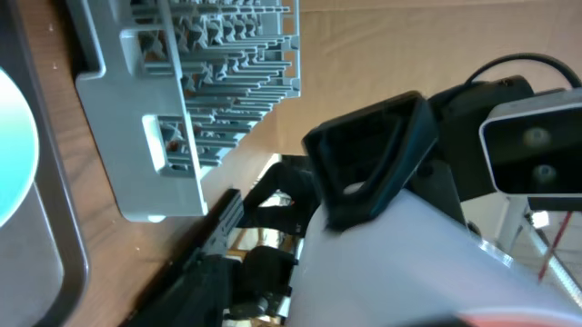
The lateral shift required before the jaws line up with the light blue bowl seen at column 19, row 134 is 169 millimeters to the left.
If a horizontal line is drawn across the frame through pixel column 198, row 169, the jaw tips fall below it.
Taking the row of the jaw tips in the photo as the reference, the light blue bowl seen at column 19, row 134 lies above it.
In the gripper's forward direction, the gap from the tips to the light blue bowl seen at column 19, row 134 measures 99 millimeters.
